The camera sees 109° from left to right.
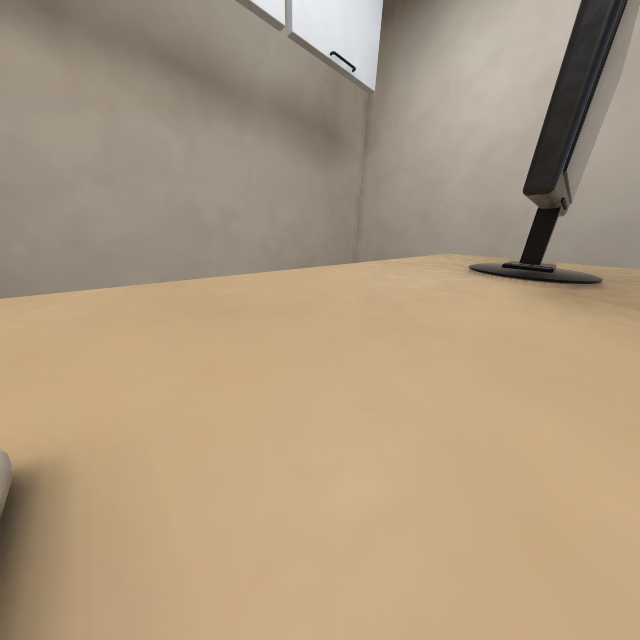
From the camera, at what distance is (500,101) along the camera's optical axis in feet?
5.958

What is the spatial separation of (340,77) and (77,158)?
2.372 metres

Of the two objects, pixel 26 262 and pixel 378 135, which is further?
pixel 378 135

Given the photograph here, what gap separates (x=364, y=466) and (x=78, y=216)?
203.1 cm

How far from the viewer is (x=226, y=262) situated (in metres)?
2.015

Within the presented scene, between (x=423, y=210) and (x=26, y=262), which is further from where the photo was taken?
(x=423, y=210)

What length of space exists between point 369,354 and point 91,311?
362 millimetres

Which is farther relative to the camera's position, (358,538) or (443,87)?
(443,87)

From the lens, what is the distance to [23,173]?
1.185 metres

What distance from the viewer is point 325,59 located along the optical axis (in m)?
1.609

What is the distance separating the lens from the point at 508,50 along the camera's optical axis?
172.5 centimetres

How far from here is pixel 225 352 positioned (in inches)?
8.40

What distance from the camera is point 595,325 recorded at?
0.313m

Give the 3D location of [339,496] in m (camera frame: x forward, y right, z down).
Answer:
(0.100, 0.009, 0.077)

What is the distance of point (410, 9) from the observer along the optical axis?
6.904 feet

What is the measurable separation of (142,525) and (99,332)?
0.238m

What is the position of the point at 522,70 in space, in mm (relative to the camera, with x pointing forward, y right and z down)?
(1697, 1504, -1853)

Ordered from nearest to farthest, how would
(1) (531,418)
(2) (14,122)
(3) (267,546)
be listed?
(3) (267,546) → (1) (531,418) → (2) (14,122)

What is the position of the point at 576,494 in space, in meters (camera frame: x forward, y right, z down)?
(0.104, 0.117, 0.080)

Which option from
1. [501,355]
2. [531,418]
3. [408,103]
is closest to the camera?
[531,418]

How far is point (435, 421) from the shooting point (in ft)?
0.467

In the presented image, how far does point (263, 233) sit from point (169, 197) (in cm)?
76.8

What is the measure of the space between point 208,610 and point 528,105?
2.853 meters
